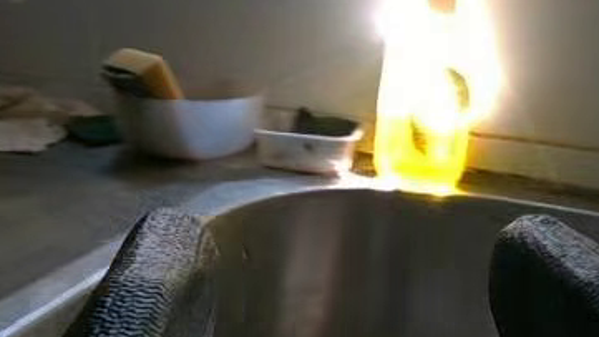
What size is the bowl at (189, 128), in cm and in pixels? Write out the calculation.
Physical size ~ 11.3 cm
Edges: (119, 127), (254, 129)
Size in the image = sqrt((254 - 119)**2 + (129 - 127)**2) = 135 px
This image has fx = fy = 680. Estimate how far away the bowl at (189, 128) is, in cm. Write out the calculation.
Depth = focal length * physical size / size in the image = 680 * 11.3 / 135 = 56.9 cm
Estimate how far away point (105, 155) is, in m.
0.584
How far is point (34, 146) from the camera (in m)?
0.587
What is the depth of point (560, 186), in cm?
54.7
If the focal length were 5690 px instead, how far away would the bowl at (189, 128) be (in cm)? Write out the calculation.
Depth = focal length * physical size / size in the image = 5690 * 11.3 / 135 = 476.3 cm
